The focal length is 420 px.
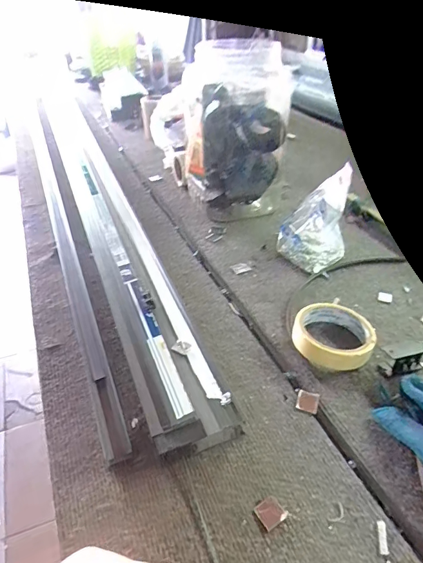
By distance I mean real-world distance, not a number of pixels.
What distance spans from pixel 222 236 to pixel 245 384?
0.325 metres

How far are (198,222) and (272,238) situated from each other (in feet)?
0.476

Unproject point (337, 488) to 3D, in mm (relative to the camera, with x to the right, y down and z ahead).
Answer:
(110, 181, 366)

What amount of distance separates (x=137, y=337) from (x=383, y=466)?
295mm

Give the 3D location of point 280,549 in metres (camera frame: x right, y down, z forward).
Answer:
(0.054, 0.212, 0.331)

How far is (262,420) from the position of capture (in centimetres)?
42.5

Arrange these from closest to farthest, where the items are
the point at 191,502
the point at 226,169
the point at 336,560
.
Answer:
1. the point at 336,560
2. the point at 191,502
3. the point at 226,169

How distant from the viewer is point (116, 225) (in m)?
0.734

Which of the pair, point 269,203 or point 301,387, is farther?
point 269,203

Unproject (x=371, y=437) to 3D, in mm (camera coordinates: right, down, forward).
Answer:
(153, 150, 402)

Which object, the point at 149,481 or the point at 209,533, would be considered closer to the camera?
the point at 209,533

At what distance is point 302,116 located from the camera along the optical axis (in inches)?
44.65

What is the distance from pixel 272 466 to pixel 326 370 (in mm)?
131

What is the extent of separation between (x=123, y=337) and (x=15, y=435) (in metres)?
1.386

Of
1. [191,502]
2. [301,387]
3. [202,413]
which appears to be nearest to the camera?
[191,502]

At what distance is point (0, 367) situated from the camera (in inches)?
74.05

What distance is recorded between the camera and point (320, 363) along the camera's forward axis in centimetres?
47.1

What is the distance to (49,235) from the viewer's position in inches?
29.68

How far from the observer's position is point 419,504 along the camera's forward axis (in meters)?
0.350

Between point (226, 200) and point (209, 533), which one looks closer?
point (209, 533)

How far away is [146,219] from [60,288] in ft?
0.790

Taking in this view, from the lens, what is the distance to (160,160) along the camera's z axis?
1.017 meters

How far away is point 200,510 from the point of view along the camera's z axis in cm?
35.8
